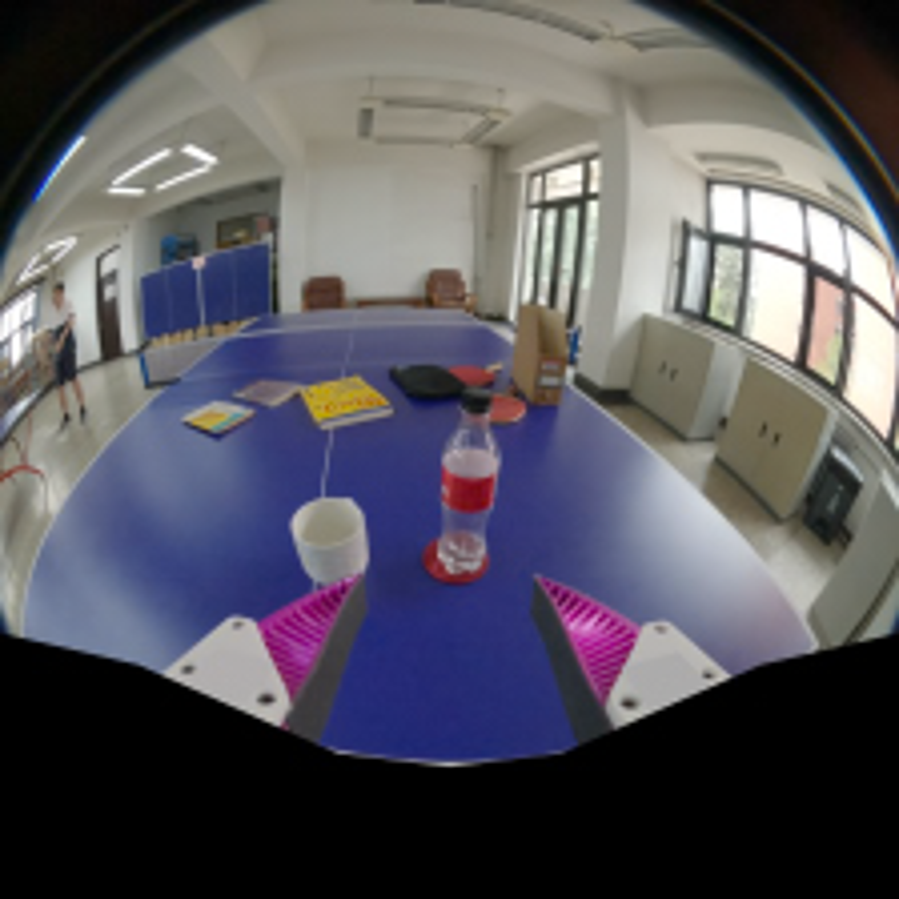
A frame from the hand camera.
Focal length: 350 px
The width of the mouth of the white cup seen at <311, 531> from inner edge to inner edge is 82 millimeters.
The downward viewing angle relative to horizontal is 31°.
